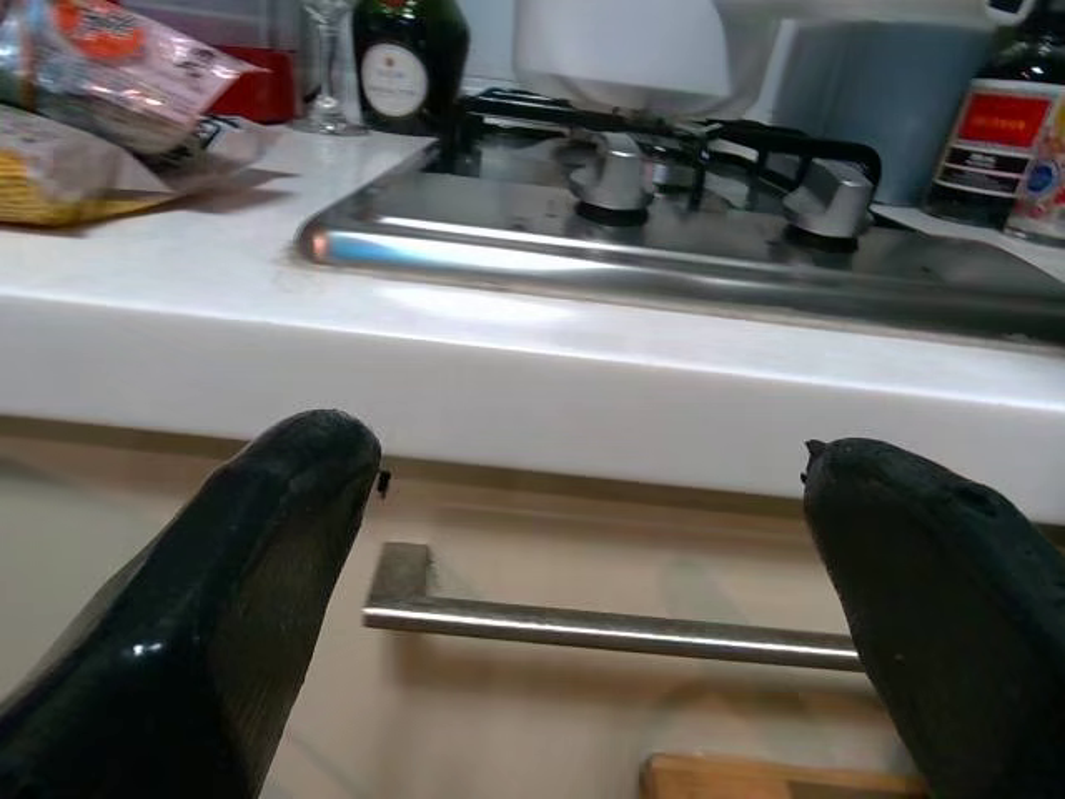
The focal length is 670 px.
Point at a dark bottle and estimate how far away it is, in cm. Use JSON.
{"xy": [411, 42], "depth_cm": 53.5}
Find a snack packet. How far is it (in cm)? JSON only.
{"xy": [90, 65], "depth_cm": 22.5}
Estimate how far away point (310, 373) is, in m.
0.17
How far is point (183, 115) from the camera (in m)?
0.23
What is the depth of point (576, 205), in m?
0.24
